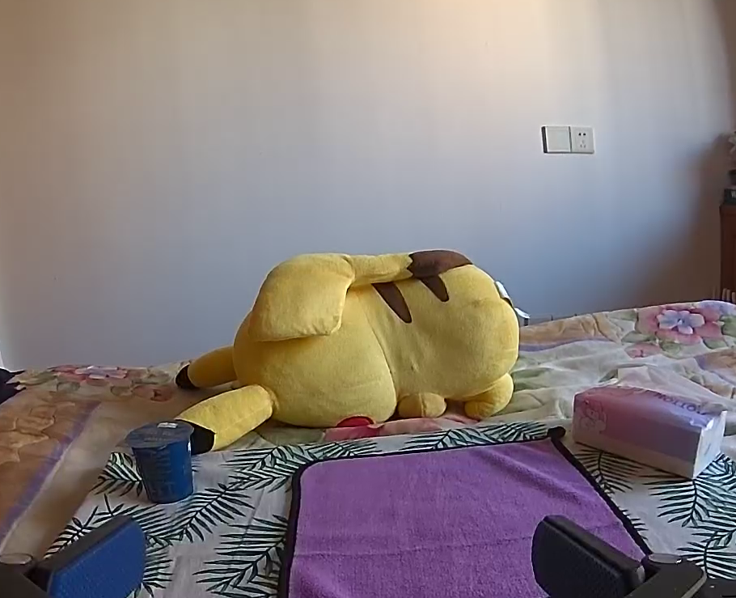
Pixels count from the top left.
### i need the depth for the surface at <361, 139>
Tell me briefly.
It's 175.3 cm away.

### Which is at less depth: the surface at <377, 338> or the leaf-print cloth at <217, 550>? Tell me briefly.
The leaf-print cloth at <217, 550> is the nearer one.

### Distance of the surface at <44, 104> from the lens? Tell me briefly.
I'd say 165.4 cm.

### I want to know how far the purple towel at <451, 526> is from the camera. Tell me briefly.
The depth is 47.6 cm.

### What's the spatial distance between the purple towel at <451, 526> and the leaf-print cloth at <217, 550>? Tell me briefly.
Around 20.0 cm, point to point.

